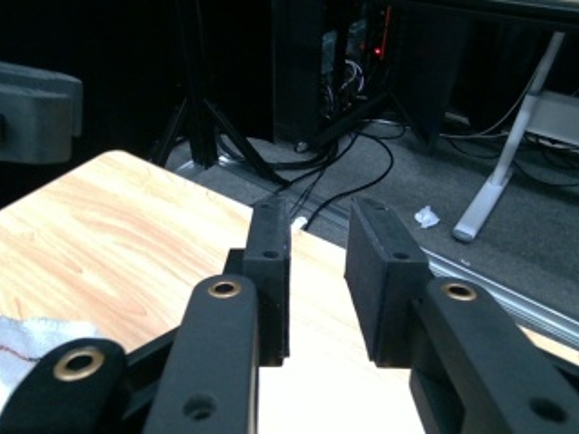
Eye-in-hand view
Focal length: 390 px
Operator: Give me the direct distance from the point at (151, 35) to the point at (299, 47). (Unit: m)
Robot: Approximately 0.491 m.
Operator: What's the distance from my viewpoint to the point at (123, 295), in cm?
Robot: Approximately 38.7 cm.
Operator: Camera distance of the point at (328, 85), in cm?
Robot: Approximately 161.8 cm.
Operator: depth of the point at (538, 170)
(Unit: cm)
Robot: Approximately 159.6 cm.
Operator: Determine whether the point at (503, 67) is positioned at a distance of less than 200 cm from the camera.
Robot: Yep.
